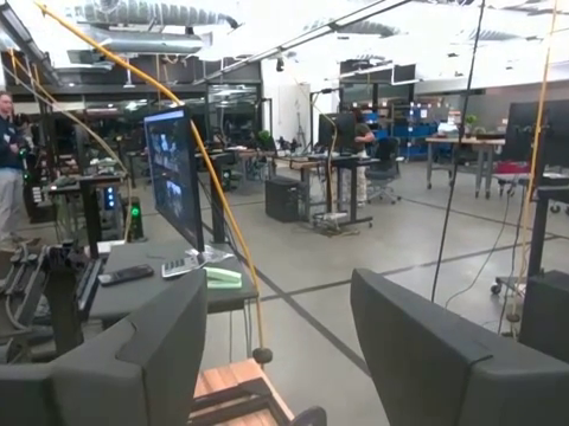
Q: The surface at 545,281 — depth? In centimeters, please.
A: 224.9 cm
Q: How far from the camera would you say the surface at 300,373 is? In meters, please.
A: 2.357 m
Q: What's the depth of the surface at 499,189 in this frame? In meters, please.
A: 6.953 m
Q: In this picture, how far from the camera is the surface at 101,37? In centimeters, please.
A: 518.5 cm
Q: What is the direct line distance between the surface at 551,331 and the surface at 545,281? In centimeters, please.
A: 27.3 cm
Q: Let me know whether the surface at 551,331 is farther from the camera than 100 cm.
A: Yes
